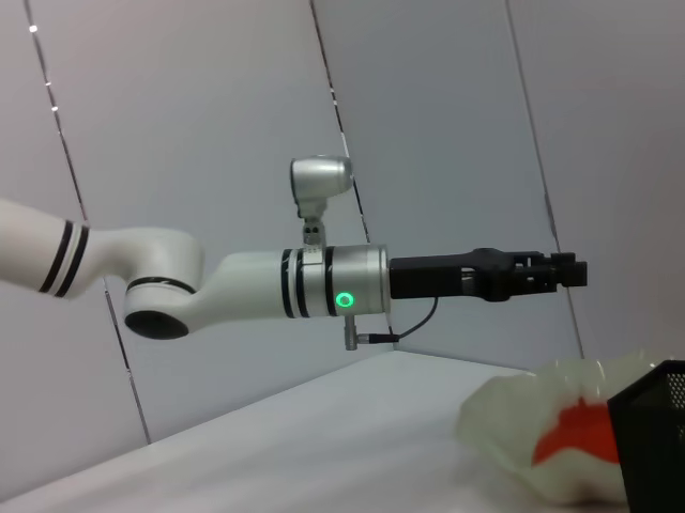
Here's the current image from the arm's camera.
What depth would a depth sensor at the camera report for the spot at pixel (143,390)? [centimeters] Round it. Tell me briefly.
Approximately 89cm.
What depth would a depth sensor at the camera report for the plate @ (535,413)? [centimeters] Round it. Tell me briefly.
Approximately 59cm.
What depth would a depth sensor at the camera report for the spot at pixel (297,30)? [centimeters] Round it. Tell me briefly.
Approximately 102cm.
